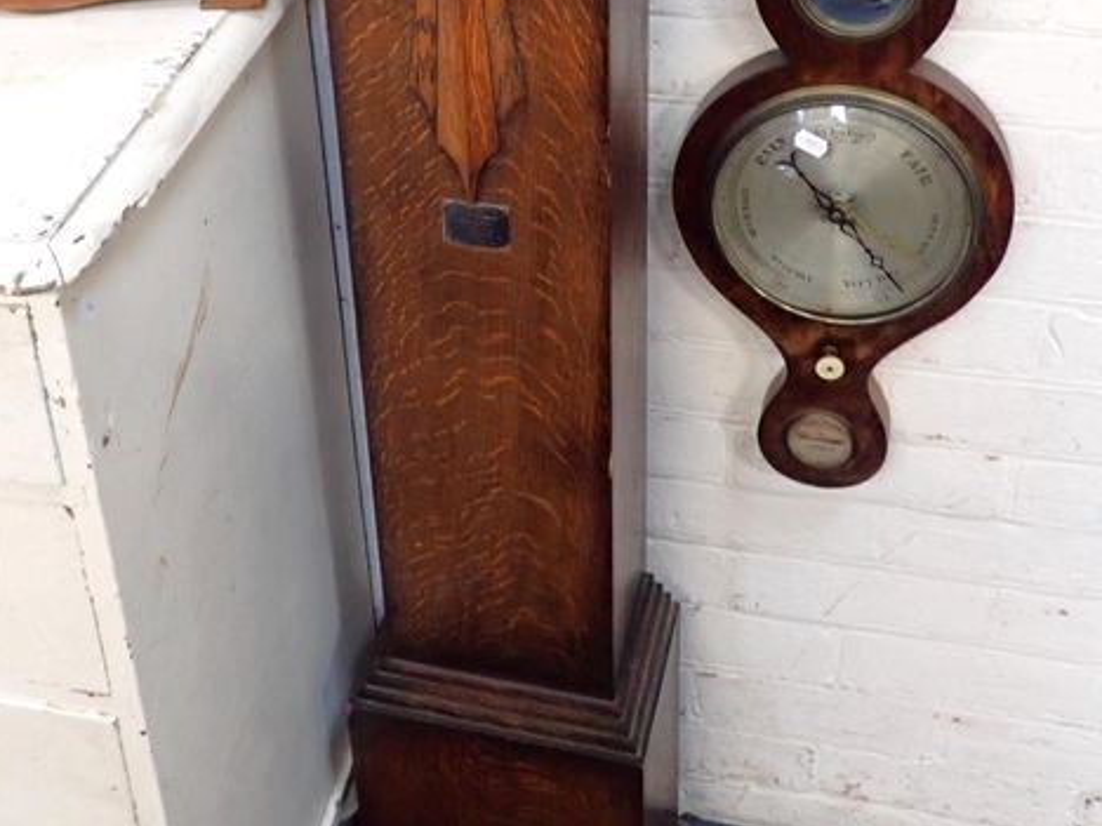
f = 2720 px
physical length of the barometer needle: 0.14 m
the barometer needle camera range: 2.14 m
